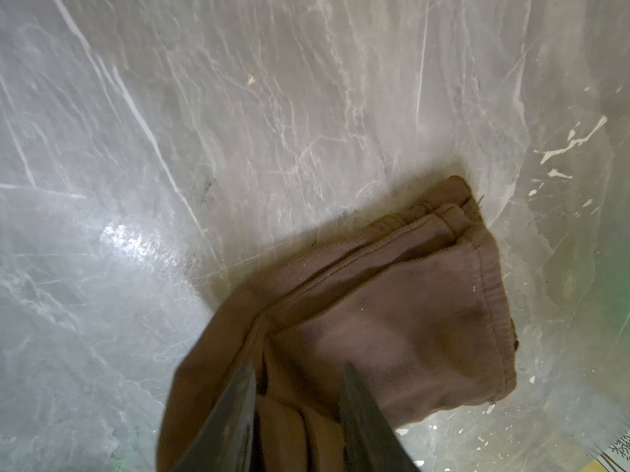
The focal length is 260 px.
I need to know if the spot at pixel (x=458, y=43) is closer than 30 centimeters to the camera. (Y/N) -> Y
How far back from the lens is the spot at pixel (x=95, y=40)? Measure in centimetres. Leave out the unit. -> 10.3
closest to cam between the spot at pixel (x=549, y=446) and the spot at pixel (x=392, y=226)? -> spot at pixel (x=392, y=226)
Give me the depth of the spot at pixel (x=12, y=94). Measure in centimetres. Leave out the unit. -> 10.1
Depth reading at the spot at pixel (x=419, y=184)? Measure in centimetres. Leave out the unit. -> 17.7
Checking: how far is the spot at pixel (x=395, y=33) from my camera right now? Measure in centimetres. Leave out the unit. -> 13.8
